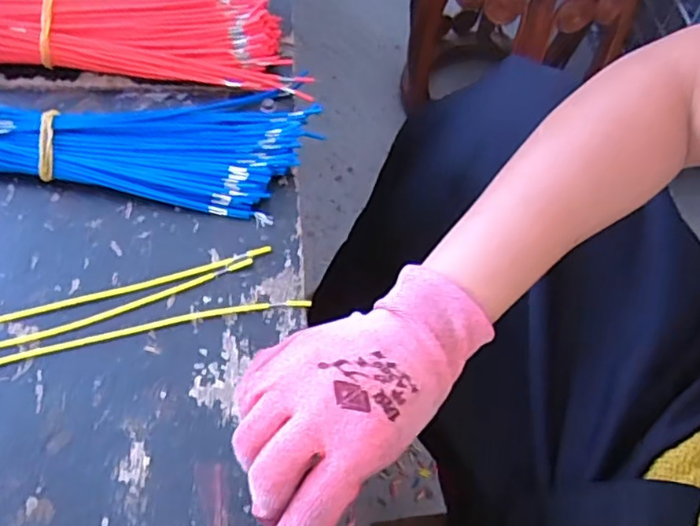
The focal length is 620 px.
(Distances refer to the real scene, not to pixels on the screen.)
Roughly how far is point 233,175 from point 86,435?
0.597 ft

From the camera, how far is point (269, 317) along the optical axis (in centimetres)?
37.4

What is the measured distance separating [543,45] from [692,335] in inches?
23.95

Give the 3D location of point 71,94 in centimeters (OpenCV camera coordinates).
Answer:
(-20.1, -12.1, 44.5)

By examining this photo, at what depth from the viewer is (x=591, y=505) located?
1.308 feet

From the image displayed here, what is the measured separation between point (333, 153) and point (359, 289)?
1.902ft

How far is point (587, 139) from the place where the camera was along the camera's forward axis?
0.338 meters

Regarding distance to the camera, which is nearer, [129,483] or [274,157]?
[129,483]

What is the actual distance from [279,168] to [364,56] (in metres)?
0.903

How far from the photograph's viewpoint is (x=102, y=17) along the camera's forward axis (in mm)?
445

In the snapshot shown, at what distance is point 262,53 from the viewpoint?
459 mm

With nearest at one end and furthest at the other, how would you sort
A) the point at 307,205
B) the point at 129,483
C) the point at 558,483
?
the point at 129,483 < the point at 558,483 < the point at 307,205

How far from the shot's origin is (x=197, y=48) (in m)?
0.452

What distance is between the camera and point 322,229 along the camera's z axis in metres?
1.059

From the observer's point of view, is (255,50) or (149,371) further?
(255,50)

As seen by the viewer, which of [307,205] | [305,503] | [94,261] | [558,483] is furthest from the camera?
[307,205]

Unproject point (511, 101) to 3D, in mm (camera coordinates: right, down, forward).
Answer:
(116, -116, 457)

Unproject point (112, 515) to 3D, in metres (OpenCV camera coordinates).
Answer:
(-0.122, 0.130, 0.315)

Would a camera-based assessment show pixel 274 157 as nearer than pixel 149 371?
No

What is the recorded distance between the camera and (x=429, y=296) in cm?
31.5

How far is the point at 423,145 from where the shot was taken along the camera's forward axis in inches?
21.29

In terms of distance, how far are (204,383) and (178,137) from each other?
0.172 m

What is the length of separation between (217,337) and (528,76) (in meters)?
0.291
